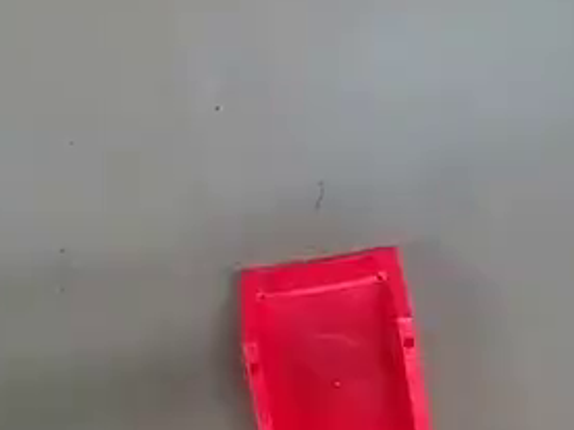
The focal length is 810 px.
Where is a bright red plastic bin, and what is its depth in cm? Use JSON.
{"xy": [337, 395], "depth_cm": 59.0}
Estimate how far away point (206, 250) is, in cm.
59.1
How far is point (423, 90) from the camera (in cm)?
58.3
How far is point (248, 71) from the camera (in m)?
0.582
